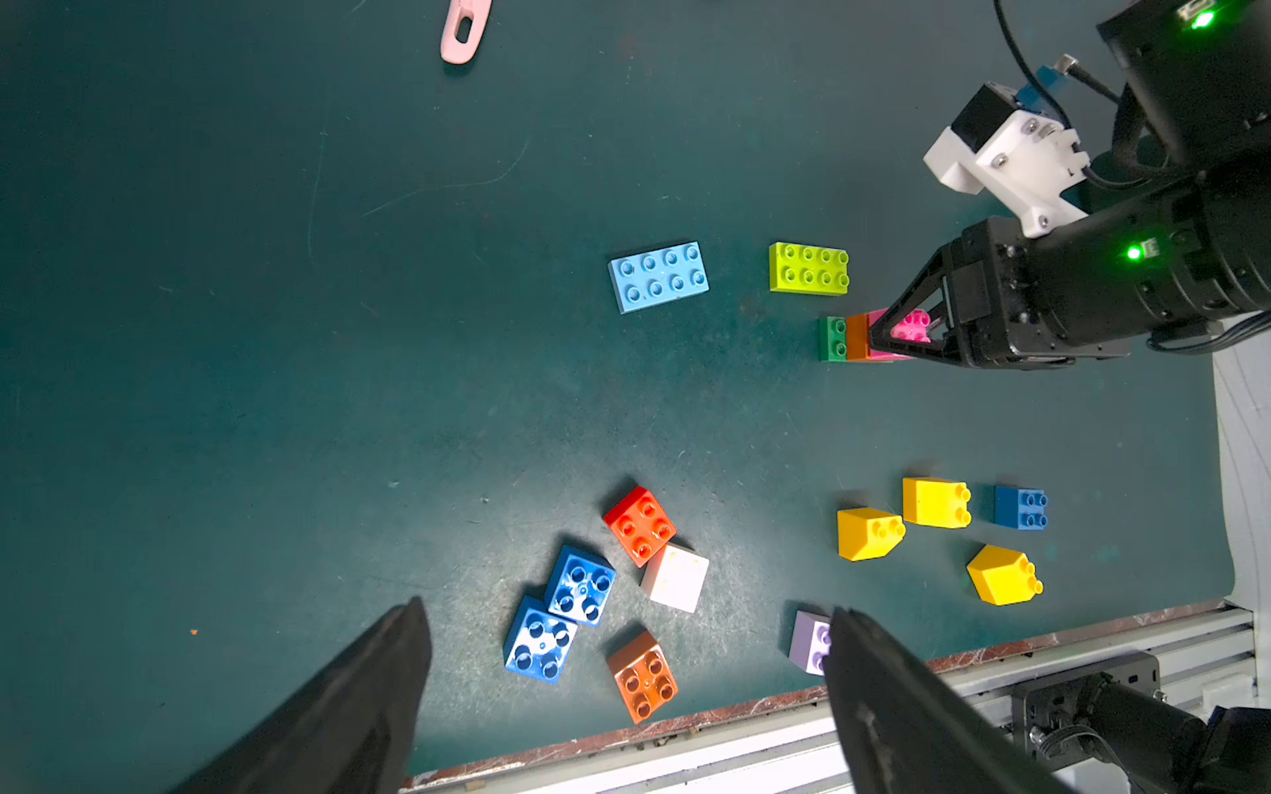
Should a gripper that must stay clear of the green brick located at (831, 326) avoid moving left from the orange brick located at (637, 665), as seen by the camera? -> no
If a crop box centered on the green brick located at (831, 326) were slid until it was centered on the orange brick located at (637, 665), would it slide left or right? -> left
